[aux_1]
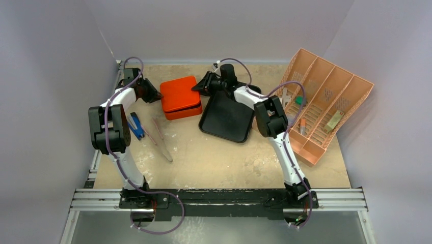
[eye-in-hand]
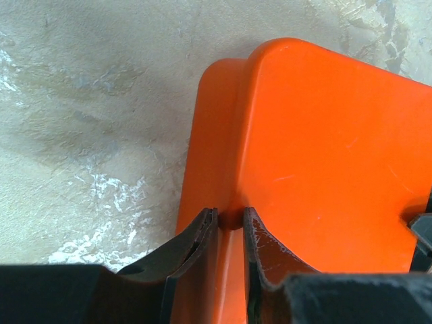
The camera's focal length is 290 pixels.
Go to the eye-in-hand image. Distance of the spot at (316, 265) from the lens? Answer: 18.8 cm
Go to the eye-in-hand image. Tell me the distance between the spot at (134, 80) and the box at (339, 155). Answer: 12.7 cm
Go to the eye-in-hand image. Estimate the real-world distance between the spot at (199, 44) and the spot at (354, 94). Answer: 9.7 cm
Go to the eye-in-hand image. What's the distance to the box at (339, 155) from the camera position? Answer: 16.9 cm
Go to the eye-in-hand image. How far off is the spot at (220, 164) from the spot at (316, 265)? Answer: 10.2 cm
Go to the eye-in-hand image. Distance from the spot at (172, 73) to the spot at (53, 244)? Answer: 12.0 cm
